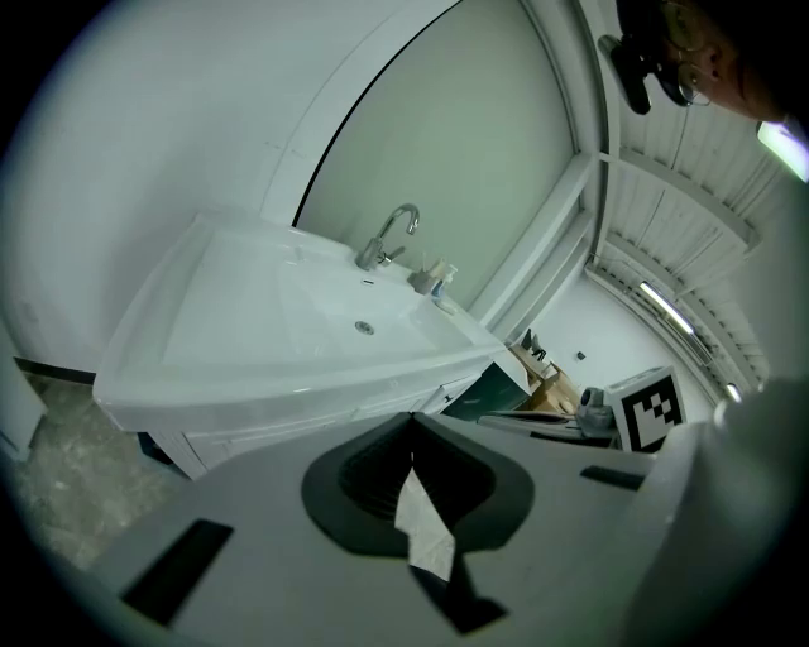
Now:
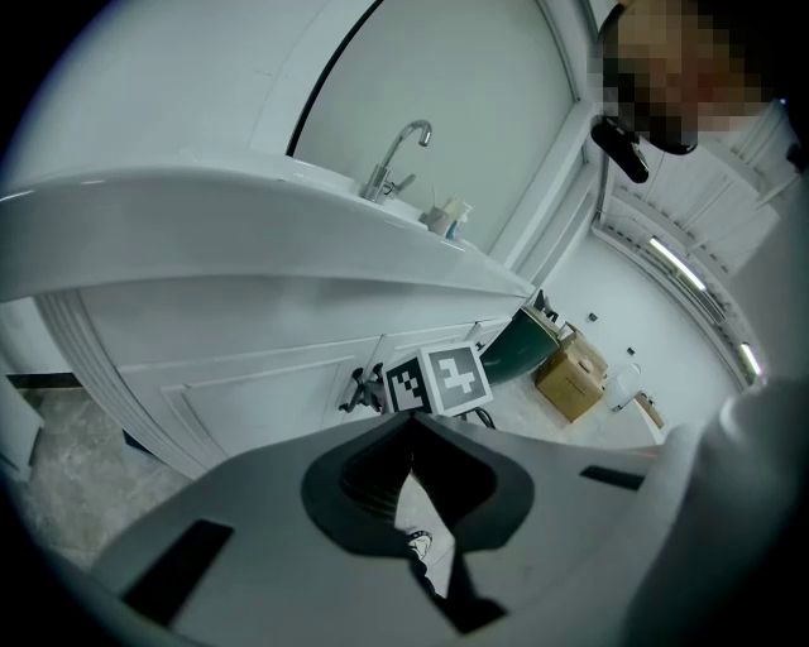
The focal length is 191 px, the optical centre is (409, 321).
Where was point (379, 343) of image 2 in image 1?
[354, 413]
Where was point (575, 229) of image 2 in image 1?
[568, 271]
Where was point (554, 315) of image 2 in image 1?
[541, 353]
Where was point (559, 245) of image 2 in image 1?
[550, 287]
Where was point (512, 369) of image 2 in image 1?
[489, 410]
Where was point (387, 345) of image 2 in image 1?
[360, 414]
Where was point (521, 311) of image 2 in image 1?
[494, 364]
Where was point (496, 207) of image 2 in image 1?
[486, 258]
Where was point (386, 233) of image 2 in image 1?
[351, 388]
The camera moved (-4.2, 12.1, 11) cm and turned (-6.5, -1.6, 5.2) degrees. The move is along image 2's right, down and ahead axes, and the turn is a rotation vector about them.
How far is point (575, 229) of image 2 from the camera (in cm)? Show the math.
Match in image 1: (568, 271)
Lens distortion: too large to triangulate
Depth by eye: about 228.1 cm
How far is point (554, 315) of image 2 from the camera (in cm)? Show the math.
Match in image 1: (541, 353)
Lens distortion: too large to triangulate
Depth by eye: about 296.7 cm
